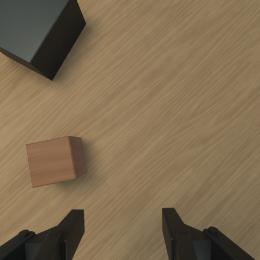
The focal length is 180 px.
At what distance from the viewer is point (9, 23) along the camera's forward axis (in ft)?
0.61

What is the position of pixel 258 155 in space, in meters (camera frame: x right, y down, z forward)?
(0.160, 0.031, 0.217)

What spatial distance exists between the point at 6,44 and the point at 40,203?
0.587 feet

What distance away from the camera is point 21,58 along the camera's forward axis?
0.600 ft

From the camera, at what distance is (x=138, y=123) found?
22.4 centimetres

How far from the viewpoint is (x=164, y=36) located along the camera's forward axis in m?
0.23

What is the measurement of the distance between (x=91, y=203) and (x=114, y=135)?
0.09 meters

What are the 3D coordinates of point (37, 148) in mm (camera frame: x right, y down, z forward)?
(-92, 18, 181)

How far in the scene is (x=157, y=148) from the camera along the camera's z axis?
0.22 meters

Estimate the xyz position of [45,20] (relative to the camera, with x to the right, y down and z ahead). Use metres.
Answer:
(-0.085, -0.111, 0.185)

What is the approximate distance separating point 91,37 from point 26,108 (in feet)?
0.40

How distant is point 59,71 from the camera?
23.3 cm

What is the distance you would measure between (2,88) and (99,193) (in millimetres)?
180

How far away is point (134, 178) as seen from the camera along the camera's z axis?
0.22 meters

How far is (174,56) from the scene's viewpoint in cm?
23.0

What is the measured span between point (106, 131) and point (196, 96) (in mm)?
122

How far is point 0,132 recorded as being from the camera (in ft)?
0.75

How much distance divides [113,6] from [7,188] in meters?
0.27

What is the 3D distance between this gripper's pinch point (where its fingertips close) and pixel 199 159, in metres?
0.14
